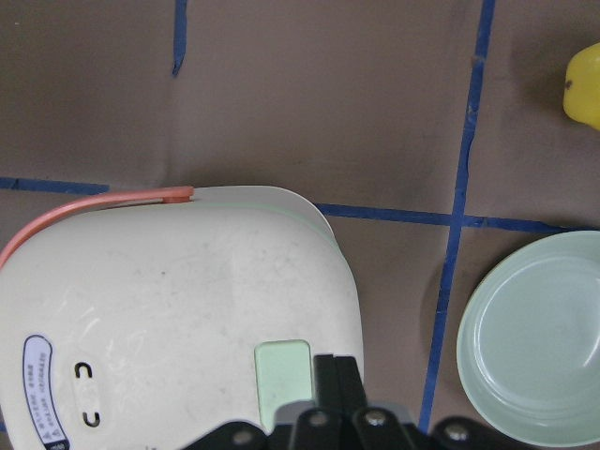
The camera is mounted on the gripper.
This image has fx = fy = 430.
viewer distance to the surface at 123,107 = 360 millimetres.
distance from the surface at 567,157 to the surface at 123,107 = 375 millimetres.
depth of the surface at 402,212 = 375 millimetres.
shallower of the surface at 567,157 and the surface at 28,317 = The surface at 28,317.
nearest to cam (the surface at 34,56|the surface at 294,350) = The surface at 294,350.
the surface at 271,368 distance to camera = 201 millimetres.
